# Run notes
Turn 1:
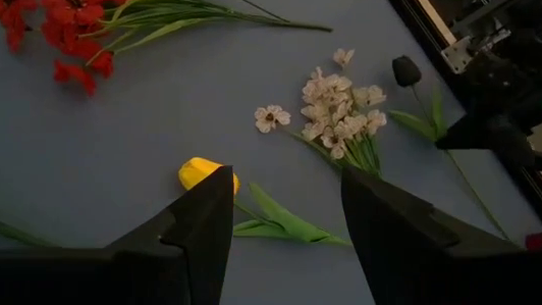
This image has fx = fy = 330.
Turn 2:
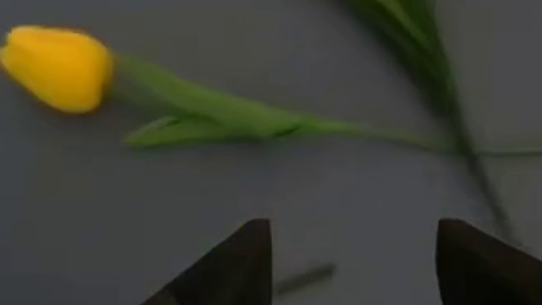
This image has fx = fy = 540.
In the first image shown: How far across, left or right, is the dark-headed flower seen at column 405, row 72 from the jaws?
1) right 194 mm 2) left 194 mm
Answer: 1) right 194 mm
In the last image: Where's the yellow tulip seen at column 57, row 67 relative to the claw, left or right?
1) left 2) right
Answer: 1) left
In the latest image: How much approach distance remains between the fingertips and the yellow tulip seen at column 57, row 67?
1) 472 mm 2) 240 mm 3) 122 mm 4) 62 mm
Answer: 3) 122 mm
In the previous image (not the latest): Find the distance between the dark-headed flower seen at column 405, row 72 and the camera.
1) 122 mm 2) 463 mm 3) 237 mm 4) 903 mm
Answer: 2) 463 mm
